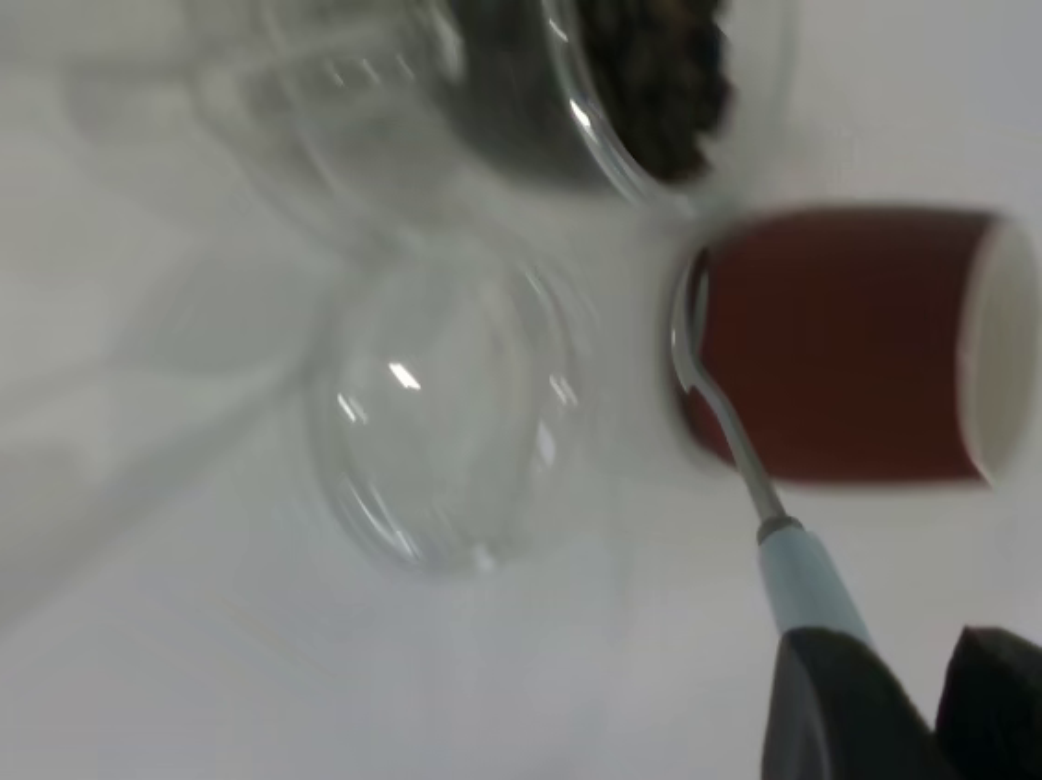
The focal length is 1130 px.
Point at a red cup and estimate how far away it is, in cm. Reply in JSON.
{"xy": [867, 340], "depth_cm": 30.7}
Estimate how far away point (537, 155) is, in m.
0.199
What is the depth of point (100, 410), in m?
0.210
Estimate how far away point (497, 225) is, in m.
0.283
